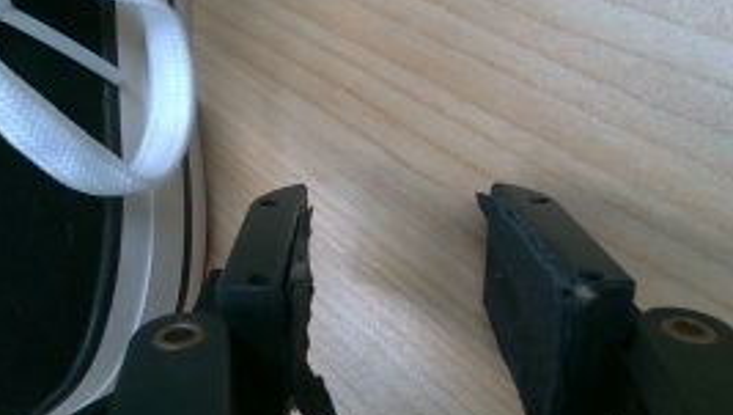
How far away from the viewer does pixel (x=462, y=309) sit? Report lengths in cm.
Answer:
It's about 11.7 cm away.
What's the distance from my viewpoint to pixel (x=361, y=133)? Report lengths in cm.
Answer:
Looks like 12.3 cm.
Looking at this photo, what's the depth of pixel (x=723, y=182)? Report lengths in cm.
Answer:
Somewhere near 10.4 cm.
